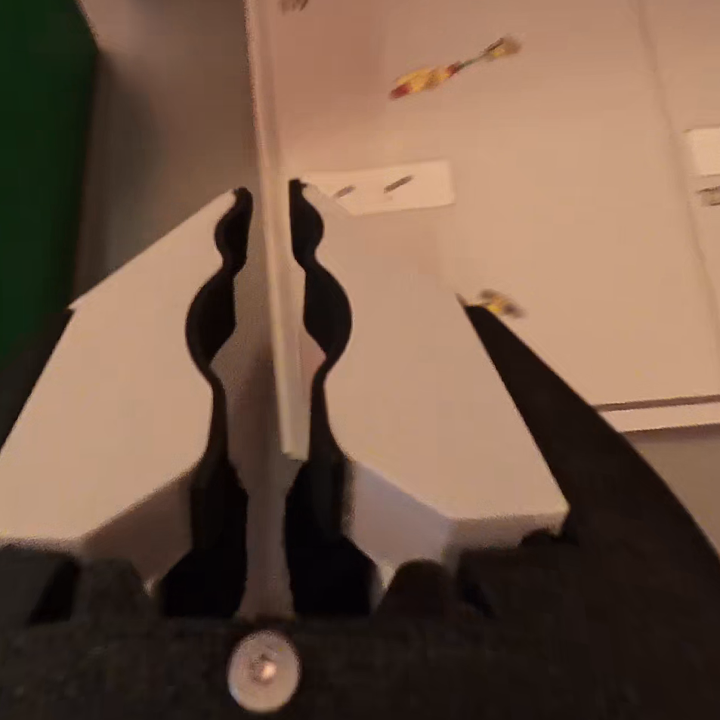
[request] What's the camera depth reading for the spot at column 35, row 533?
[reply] 6.4cm.
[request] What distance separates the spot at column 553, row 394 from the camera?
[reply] 8.7cm.
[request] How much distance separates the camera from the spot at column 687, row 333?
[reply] 21.5cm.
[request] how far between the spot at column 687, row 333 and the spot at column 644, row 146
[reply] 6.5cm.
